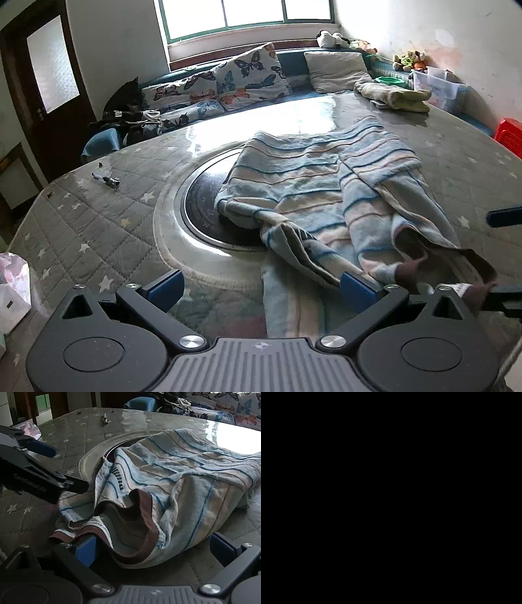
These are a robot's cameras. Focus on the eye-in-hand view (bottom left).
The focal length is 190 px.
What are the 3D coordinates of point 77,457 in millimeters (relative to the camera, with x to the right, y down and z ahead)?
(-123, -89, 407)

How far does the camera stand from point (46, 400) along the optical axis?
4.278m

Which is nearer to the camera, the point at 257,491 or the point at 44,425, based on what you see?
the point at 257,491

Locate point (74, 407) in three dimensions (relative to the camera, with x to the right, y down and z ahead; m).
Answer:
(-1.072, -1.637, 3.051)

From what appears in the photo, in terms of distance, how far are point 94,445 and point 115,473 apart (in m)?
0.228

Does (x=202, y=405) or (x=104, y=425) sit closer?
(x=104, y=425)

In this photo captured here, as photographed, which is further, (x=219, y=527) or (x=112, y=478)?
(x=112, y=478)

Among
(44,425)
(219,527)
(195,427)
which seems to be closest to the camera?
(219,527)

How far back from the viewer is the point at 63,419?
72.5cm

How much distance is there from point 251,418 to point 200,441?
1.595m

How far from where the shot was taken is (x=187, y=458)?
0.361 metres

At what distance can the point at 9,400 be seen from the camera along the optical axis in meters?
3.775

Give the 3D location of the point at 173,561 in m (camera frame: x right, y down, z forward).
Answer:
(0.047, 0.072, 0.196)

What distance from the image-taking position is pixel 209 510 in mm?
207

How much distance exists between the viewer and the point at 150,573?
188 millimetres

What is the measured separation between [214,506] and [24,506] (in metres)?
0.297

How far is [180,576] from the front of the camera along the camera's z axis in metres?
0.181

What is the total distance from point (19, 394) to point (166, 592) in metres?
5.650

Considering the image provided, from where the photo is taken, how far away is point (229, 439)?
1.477 ft

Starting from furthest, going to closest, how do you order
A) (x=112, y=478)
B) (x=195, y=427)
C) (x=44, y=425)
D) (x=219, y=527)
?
(x=44, y=425) → (x=195, y=427) → (x=112, y=478) → (x=219, y=527)

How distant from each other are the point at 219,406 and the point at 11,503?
196.0cm

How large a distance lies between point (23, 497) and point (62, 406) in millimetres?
3446

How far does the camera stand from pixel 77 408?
3.038 metres
